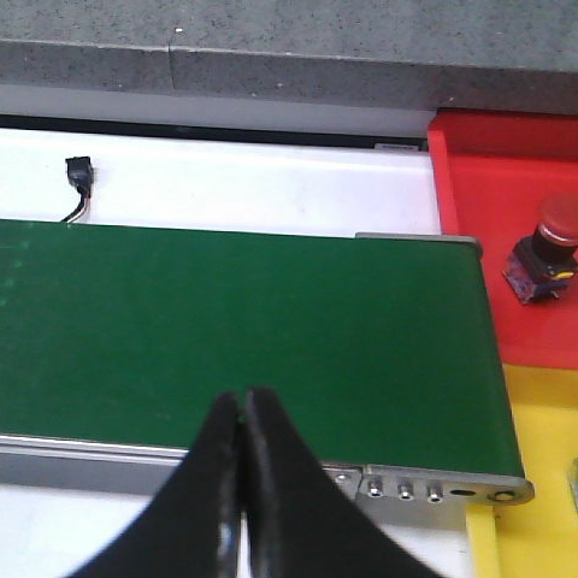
If the gripper's shell got scuffed by the red button @ (570, 216), which side, left or right in the camera's view, would the scuff least likely be on?
left
To drag the yellow tray @ (570, 412) toward the middle of the image, which side of it do you hold, left or right?
left
